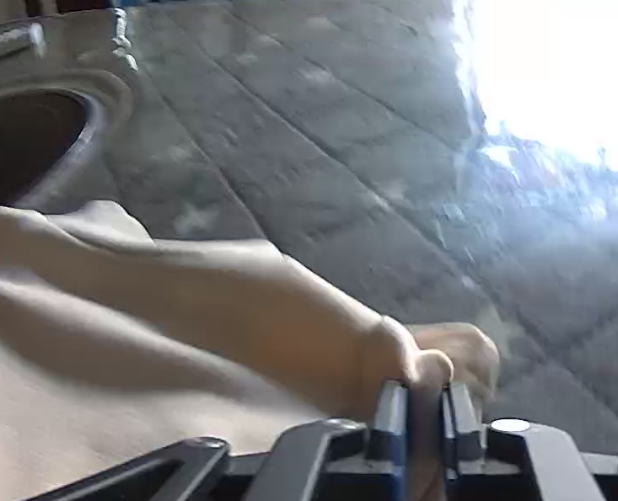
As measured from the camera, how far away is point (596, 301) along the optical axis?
20.7 centimetres

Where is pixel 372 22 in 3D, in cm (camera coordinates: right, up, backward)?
(4.7, 18.6, -48.7)

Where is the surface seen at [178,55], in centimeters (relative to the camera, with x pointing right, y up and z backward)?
(-11.0, 15.5, -48.5)

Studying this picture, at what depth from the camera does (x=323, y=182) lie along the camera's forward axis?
0.296 metres

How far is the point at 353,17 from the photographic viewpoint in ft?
1.647

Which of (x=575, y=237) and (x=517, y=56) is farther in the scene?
(x=517, y=56)

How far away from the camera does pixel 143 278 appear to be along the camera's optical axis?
21.6 centimetres

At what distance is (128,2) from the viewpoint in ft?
10.431

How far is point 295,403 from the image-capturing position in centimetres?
15.8

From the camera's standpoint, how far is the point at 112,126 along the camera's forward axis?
1.277ft

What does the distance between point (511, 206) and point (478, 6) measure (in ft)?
1.018

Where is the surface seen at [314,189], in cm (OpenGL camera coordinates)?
(0.2, 2.8, -29.1)

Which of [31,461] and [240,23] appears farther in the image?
[240,23]

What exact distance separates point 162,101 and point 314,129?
0.130m

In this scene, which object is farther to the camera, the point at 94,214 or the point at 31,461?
the point at 94,214

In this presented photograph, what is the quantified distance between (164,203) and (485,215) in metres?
0.152

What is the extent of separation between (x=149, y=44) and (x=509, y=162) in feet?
1.192

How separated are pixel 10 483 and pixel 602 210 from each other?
0.797 ft

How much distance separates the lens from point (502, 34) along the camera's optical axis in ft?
1.427

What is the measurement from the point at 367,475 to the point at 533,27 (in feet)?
1.443

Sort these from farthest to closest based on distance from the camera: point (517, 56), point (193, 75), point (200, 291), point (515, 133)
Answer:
1. point (193, 75)
2. point (517, 56)
3. point (515, 133)
4. point (200, 291)

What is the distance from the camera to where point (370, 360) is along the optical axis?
0.155 meters

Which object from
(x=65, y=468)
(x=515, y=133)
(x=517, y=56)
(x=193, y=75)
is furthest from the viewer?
(x=193, y=75)
